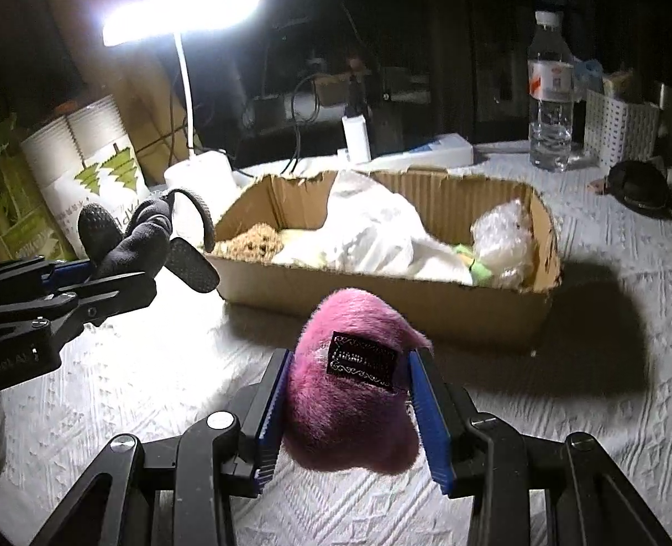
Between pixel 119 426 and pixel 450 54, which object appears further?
pixel 450 54

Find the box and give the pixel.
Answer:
(410,300)

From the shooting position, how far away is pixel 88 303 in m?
0.126

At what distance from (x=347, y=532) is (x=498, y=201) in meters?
0.268

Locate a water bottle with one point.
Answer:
[551,93]

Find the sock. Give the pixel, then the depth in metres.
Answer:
(134, 237), 0.157 metres

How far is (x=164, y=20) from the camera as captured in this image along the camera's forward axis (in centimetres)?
21.6

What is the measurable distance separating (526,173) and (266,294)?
37.2 cm

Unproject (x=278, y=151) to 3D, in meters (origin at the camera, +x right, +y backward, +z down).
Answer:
(-0.092, -0.509, -0.190)

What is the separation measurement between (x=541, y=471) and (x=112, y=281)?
181mm

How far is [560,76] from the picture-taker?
0.305 metres

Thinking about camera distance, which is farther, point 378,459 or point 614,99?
point 614,99

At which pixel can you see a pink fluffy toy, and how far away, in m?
(355, 397), 0.100 m

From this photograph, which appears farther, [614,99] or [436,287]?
[614,99]

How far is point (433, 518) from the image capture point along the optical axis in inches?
5.54

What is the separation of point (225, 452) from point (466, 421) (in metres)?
0.058

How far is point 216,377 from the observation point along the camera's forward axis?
239 mm

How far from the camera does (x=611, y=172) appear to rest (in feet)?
1.016

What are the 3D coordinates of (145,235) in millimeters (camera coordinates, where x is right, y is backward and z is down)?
(-100, -158, -19)

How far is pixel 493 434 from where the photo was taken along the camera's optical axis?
68mm

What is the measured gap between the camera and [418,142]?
0.460 m
